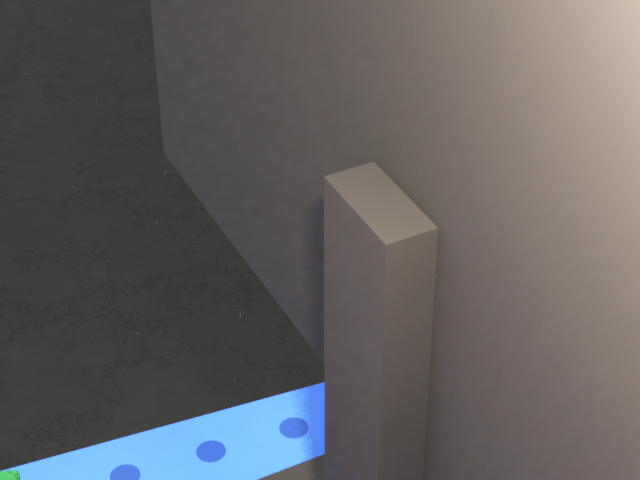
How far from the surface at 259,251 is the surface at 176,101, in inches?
distance from the surface at 176,101 to the surface at 259,251 is roughly 4.8 inches
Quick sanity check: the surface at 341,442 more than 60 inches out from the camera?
no
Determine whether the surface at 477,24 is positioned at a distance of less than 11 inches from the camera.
no
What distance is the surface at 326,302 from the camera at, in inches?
From where the picture was taken, the surface at 326,302 is about 25.2 inches away.
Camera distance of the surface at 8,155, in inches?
Relative to the camera, the surface at 8,155 sits at a depth of 90.7 inches.
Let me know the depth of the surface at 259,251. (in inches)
In this image, the depth of the surface at 259,251 is roughly 31.1 inches.
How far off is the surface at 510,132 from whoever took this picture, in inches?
The scene depth at the surface at 510,132 is 19.6 inches.
